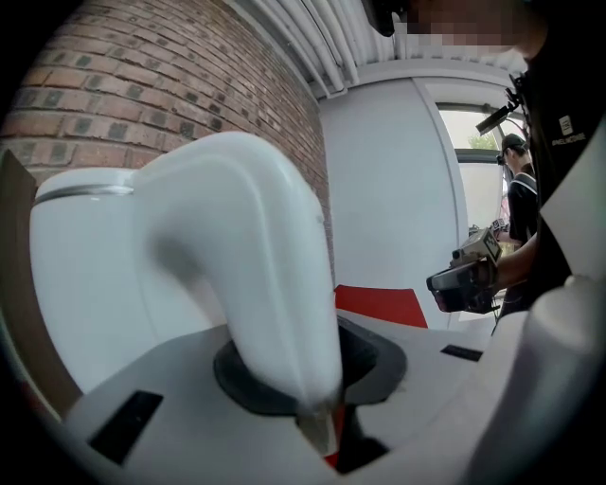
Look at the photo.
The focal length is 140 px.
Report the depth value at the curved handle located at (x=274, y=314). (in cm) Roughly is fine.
6 cm

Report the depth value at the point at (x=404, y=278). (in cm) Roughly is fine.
99 cm

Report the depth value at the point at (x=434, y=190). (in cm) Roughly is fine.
85 cm

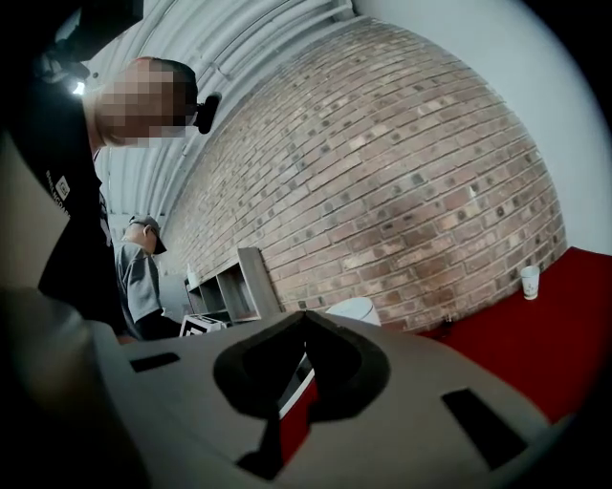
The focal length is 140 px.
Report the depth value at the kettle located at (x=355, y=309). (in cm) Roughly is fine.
32 cm

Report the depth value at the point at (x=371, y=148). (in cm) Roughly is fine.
46 cm

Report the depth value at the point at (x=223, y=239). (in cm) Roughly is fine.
91 cm

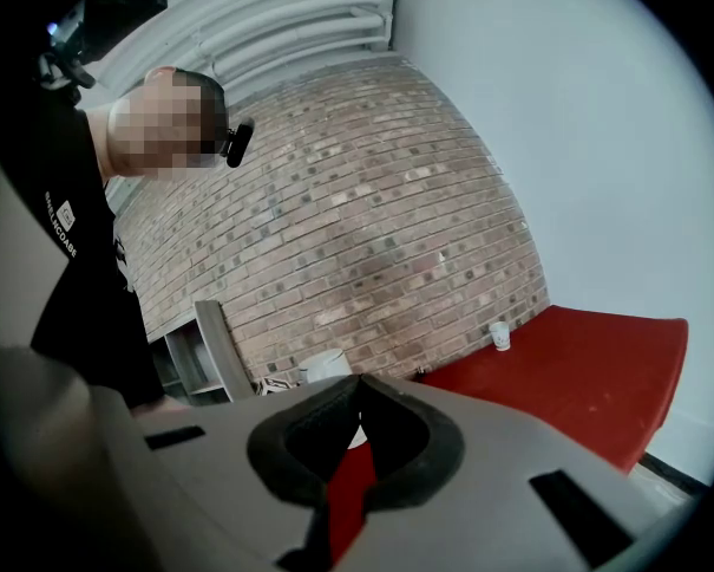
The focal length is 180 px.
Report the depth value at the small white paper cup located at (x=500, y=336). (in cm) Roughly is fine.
51 cm

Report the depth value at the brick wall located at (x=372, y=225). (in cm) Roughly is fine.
65 cm

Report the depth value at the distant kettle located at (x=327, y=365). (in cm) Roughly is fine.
41 cm

